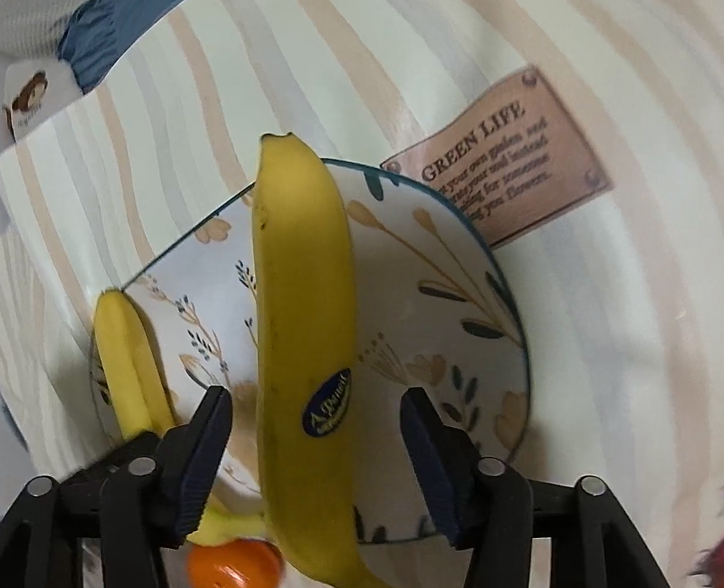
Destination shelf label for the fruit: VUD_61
Distance from camera to the point at (377, 217) minus distance to the stickered banana @ (306, 313): what is it in centimeters? Write numbers in words.
Answer:
three centimetres
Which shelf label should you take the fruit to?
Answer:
The fruit should go to the shelf labelled VUD_61.
From where this photo was taken, how far away is the point at (612, 408) in centimeters? Write numbers in words.
Answer:
ten centimetres
How far does the plate @ (467, 325) lie from the point of view of this shot in centimeters? Write numbers in words.
Answer:
thirteen centimetres
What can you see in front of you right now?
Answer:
I see a large yellow banana with a dark blue sticker lying across a floral plate on a striped surface, with a smaller banana and a round orange fruit nearby.
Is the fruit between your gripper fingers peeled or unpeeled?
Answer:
Unpeeled.
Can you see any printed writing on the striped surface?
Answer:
Yes, "GREEN LIFE".
